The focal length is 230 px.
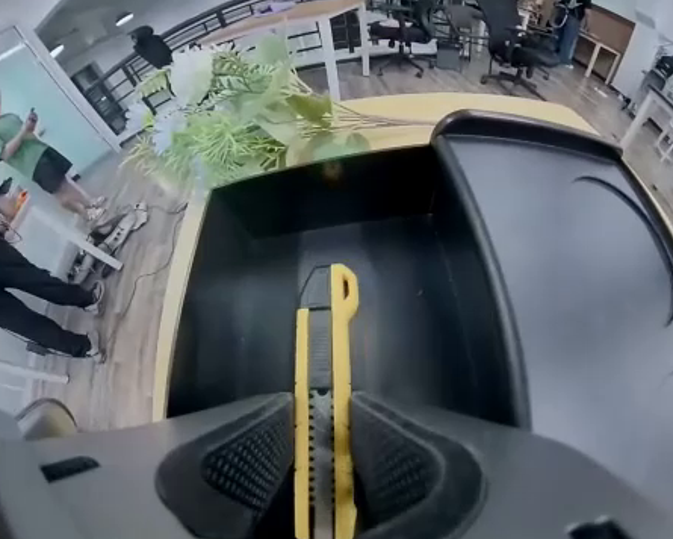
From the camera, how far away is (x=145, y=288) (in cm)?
105.9

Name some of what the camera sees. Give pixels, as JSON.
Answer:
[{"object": "yellow knife", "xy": [319, 370]}, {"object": "open black box", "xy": [242, 308]}]

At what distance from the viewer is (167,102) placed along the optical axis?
2335mm

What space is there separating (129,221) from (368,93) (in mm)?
2089

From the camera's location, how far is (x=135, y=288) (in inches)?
42.20

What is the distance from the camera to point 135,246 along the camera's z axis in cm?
122.8

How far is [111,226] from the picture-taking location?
1256mm

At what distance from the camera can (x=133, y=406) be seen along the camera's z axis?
77.6cm

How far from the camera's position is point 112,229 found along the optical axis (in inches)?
49.00

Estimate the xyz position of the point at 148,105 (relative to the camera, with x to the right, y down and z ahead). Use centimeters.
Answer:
(-234.2, -216.3, 207.0)

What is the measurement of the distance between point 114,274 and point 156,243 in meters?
0.412

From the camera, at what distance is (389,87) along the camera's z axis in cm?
167.9

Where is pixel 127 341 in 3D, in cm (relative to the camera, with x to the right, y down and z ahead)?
(-112.9, 37.6, 92.9)
